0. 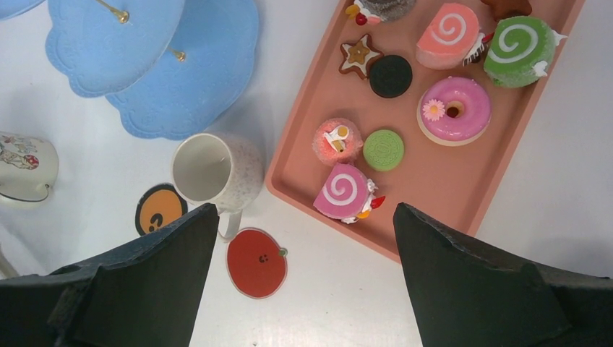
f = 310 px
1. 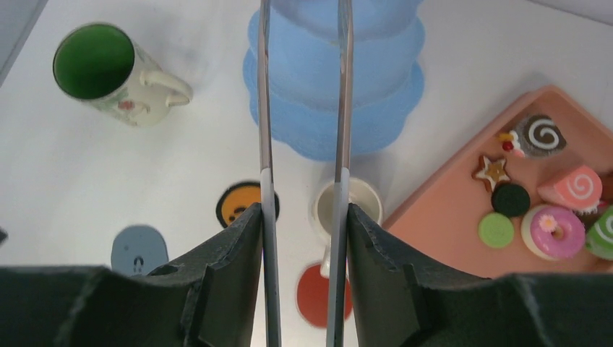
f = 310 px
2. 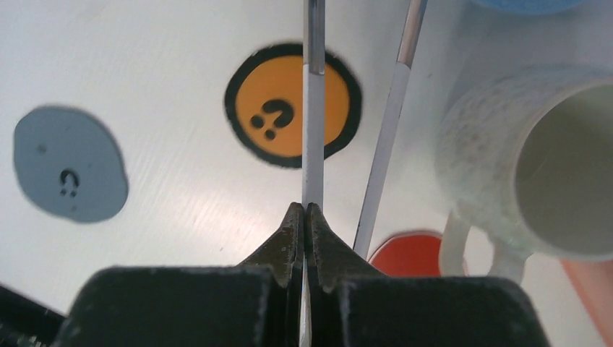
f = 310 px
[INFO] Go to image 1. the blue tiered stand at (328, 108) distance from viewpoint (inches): 13.6
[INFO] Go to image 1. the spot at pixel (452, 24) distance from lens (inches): 18.9
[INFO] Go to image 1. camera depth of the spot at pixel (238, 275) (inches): 3.3
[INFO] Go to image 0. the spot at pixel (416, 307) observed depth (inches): 4.7
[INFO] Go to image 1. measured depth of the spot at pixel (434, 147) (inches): 17.9
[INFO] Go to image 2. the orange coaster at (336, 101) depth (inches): 8.2
